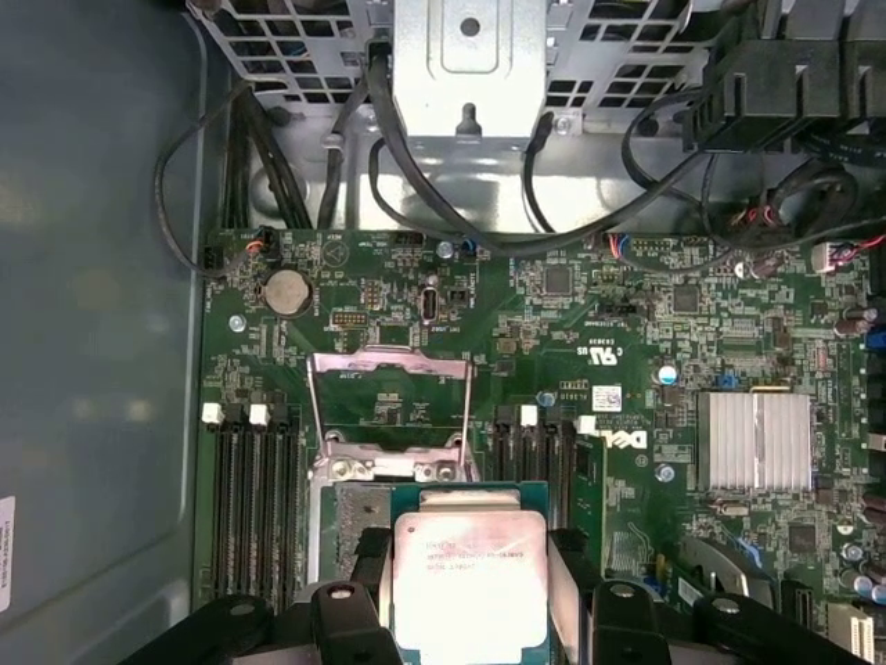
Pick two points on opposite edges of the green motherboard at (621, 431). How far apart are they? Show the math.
Physical size ≈ 29.0 cm
Opposite edges: (203, 414), (864, 442)
Apparent size = √((864 - 203)² + (442 - 414)²) = 662 px
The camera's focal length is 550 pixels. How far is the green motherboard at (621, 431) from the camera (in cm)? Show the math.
Depth = focal length × physical size / apparent size = 550 × 29.0 / 662 = 24.1 cm
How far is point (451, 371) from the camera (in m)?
0.25
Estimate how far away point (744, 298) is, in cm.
24.8
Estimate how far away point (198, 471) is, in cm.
24.7
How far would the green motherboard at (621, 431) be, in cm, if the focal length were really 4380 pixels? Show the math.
Depth = focal length × physical size / apparent size = 4380 × 29.0 / 662 = 191.9 cm
